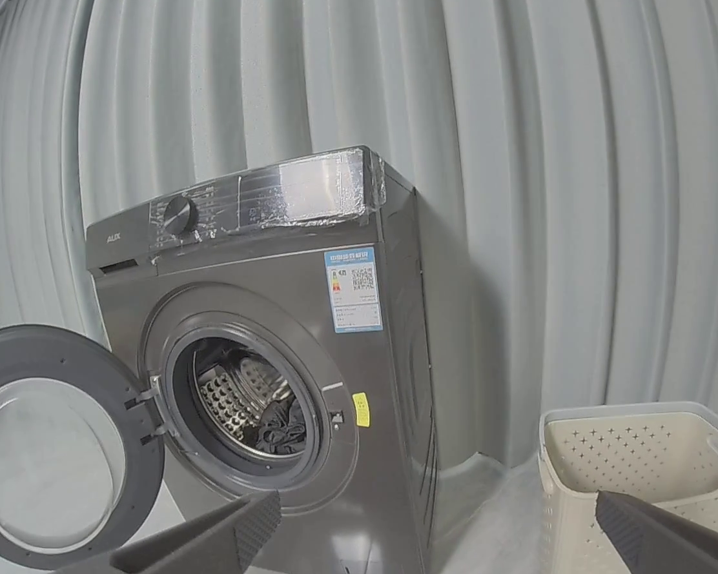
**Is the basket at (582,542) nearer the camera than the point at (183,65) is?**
Yes

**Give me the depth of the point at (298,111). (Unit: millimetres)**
939 millimetres

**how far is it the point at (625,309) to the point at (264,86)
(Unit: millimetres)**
1163 millimetres

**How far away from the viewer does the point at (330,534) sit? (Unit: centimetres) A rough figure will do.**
55 centimetres

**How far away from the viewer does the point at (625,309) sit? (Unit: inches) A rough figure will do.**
27 inches

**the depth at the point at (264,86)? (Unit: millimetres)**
894 millimetres

